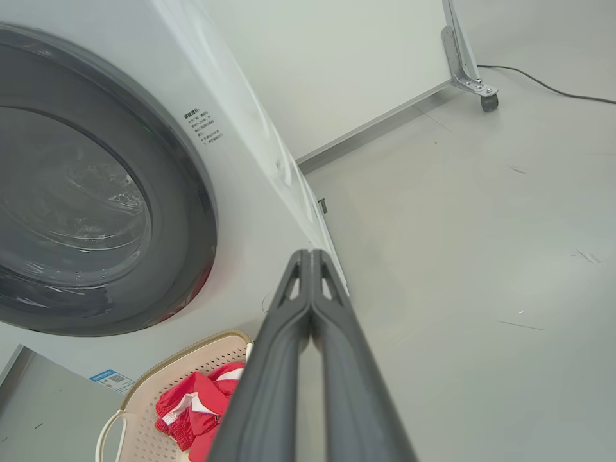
How much extra distance from the camera does point (194, 230) have compared with point (144, 101) (cm)? 7.7cm
How much extra distance from the camera does point (493, 29) have compared with point (535, 267) (cm)? 84.9cm
How much distance separates the camera from point (418, 255) (cm)? 66.2cm
Compute the norm of the vector from point (194, 230) to point (535, 267). (in cm) 54.8cm
Tell me the distance from the viewpoint to point (351, 261). (in cm) 73.7cm
how far point (418, 255) from point (351, 261)
(in cm) 15.1cm
Not the pixel distance, the real one: how far is point (493, 29) from point (144, 101) (cm)? 157.5cm
depth of point (403, 217)
(in cm) 76.8cm
